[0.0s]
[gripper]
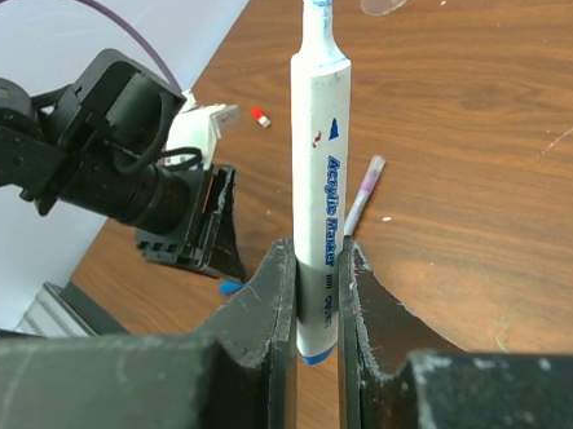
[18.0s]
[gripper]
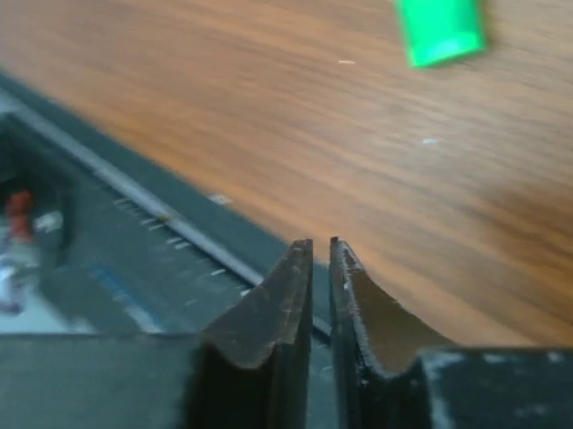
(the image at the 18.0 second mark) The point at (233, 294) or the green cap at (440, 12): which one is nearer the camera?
The point at (233, 294) is closer to the camera.
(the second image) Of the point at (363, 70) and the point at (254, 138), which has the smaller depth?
The point at (363, 70) is in front.
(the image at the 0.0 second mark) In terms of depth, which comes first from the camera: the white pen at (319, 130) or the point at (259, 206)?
The white pen at (319, 130) is closest.
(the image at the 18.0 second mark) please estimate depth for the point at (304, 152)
That's 22.8 cm.
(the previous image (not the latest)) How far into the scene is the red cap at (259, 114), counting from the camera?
Roughly 65.0 cm from the viewpoint.
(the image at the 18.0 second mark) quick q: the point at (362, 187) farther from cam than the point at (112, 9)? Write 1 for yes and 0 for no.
0
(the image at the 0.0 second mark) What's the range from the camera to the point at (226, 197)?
Its depth is about 48.4 cm.
